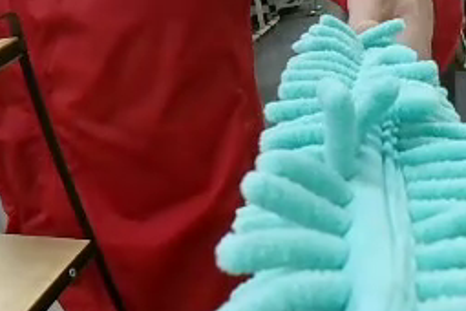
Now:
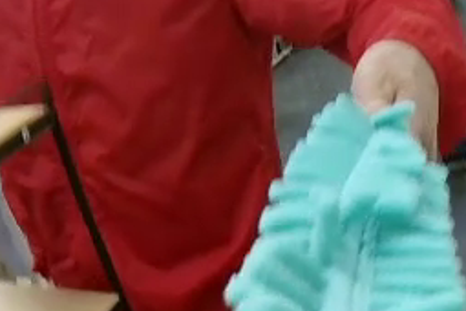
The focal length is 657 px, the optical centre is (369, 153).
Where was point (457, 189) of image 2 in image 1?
hidden
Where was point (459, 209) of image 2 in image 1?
hidden
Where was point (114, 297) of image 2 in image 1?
[83, 243]
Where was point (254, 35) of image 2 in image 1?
out of view
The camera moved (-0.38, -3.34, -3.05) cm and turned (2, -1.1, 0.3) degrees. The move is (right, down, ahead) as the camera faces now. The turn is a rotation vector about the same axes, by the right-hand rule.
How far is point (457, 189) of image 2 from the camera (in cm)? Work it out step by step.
Match in image 1: hidden, so can't triangulate
Depth by eye: about 264.1 cm
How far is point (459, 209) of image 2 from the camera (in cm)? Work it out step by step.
Match in image 1: hidden, so can't triangulate
Depth by eye: about 248.5 cm
